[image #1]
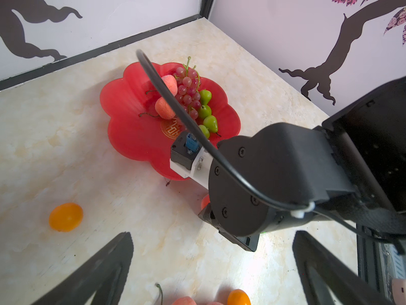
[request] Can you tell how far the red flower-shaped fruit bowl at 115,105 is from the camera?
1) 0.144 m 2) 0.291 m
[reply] 2
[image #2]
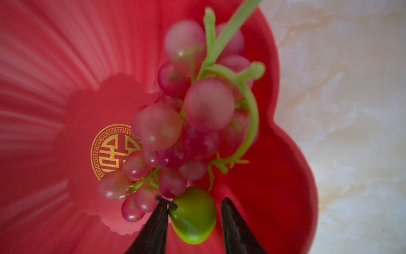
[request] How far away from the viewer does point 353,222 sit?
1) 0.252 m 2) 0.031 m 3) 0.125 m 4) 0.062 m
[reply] 3
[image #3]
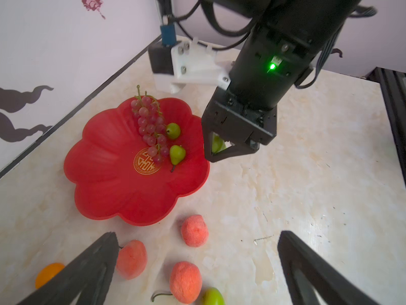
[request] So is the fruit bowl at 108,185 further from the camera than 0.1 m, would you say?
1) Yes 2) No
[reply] 1
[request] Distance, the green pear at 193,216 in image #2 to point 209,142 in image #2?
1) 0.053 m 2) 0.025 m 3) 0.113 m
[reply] 1
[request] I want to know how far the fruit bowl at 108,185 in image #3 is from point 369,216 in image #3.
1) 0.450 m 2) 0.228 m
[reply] 1
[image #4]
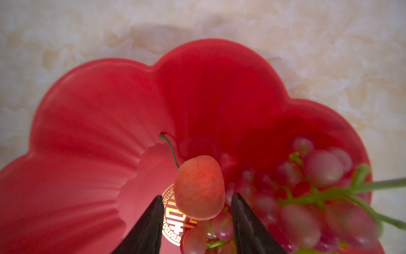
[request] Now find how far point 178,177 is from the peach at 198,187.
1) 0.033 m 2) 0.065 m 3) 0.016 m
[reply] 3
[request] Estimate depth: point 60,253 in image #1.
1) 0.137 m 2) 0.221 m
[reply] 2
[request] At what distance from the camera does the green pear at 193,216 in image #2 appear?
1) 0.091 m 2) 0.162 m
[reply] 1
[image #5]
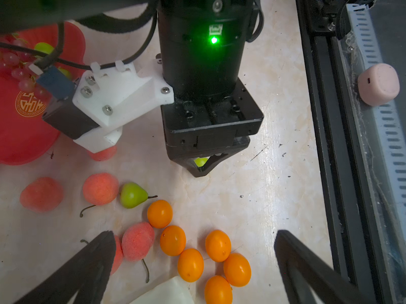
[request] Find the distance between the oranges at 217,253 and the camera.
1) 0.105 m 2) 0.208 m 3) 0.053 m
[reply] 2
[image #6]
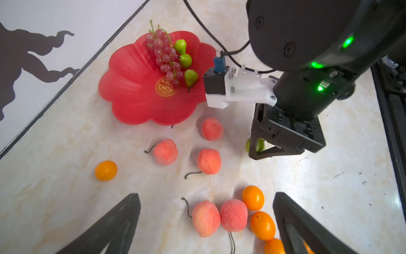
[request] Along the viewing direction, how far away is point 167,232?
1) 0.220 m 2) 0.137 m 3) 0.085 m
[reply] 1
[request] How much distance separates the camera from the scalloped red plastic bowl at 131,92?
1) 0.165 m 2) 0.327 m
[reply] 2
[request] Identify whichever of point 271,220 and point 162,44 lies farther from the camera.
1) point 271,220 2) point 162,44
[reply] 2
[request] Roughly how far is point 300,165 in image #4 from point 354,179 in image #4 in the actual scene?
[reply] 0.023 m
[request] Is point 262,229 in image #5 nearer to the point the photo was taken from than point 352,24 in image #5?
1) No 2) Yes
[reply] 2
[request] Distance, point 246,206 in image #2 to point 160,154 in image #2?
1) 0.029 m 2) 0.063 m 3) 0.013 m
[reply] 2
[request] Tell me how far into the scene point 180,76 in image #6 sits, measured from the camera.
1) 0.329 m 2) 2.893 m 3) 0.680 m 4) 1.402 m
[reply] 1
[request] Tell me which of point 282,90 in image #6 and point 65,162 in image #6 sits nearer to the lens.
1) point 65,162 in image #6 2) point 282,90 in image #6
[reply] 2
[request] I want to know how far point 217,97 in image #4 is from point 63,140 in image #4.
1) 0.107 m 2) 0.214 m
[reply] 1
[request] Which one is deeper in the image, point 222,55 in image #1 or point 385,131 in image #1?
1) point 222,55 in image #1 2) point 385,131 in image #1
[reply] 1
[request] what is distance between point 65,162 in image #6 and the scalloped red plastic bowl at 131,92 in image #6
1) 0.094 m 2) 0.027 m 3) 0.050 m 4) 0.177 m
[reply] 4
